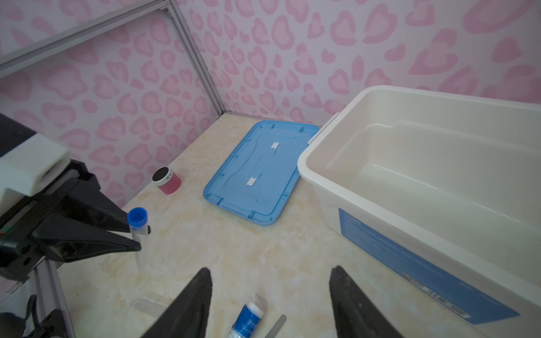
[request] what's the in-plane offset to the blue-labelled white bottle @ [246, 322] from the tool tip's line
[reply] left by 1.3 inches, down by 9.7 inches
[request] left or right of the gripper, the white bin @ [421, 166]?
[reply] right
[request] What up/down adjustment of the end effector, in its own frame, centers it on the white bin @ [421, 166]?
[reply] down by 2.8 inches
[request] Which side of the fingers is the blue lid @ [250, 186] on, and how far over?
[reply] left by 1.7 inches
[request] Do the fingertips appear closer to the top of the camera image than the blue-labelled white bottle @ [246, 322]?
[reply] yes
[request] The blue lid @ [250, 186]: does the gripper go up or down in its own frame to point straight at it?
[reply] down
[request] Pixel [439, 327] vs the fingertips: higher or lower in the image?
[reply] lower
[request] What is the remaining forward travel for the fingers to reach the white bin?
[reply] 10.4 inches
